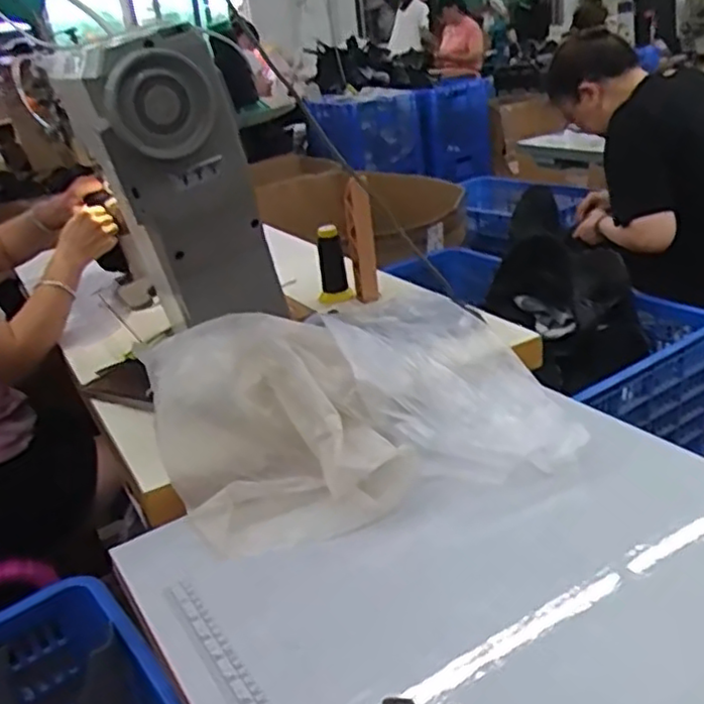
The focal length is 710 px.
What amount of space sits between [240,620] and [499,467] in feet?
0.94

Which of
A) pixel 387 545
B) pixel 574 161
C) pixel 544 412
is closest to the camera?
pixel 387 545

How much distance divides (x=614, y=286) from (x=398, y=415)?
833mm

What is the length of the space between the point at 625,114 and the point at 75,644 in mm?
1358

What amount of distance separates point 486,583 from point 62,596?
490 millimetres

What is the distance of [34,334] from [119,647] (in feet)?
1.69

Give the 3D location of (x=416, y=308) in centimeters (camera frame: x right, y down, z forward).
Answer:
(8.8, -6.0, 97.1)

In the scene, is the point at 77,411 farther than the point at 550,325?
No

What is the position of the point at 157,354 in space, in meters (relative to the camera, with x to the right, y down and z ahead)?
(-0.230, 0.003, 0.841)

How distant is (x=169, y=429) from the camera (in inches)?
29.47

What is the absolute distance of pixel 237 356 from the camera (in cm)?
78.1

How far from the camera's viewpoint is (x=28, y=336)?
1.05m

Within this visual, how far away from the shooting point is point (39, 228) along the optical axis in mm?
1300

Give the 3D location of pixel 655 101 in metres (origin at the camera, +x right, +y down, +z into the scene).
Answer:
(0.602, -0.498, 1.411)

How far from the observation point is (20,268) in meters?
1.36

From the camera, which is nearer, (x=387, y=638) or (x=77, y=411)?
(x=387, y=638)

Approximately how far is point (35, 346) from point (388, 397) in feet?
2.04

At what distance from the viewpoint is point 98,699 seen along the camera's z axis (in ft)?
2.48

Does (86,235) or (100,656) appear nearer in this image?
(100,656)

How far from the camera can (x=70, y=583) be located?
85.6 cm

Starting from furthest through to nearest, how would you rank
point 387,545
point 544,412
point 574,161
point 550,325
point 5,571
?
point 574,161, point 550,325, point 5,571, point 544,412, point 387,545

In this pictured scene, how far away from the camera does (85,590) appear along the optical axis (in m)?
0.85

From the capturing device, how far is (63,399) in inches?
45.94
